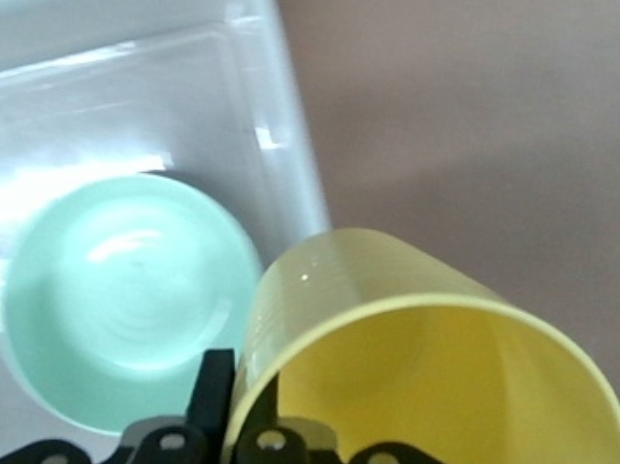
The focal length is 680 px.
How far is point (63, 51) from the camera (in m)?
0.34
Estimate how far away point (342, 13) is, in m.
0.36
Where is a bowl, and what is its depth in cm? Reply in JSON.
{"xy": [126, 289], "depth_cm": 35.3}
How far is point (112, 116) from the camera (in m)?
0.35
